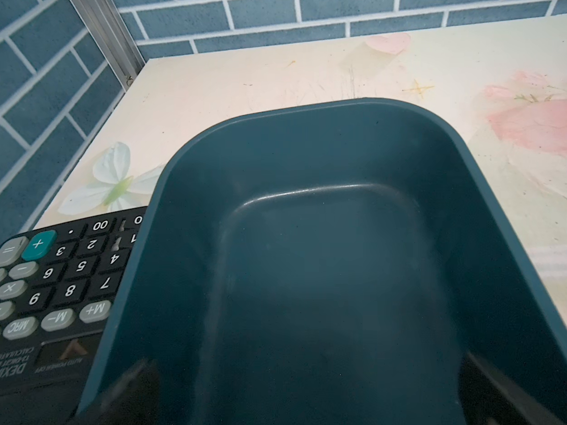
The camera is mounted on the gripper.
Question: how much do we translate the arm in the plane at right angles to the fingers to target the teal tub near (308, 119)
1. left by 0.000 meters, then up by 0.034 meters 2. left by 0.000 meters, then down by 0.034 meters
Answer: 1. left by 0.000 meters, then up by 0.034 meters

Question: How far must you still advance to be level with the teal tub near (308, 119)?
1. 0.040 meters 2. 0.072 meters 3. 0.241 meters 4. 0.132 meters
Answer: 4. 0.132 meters

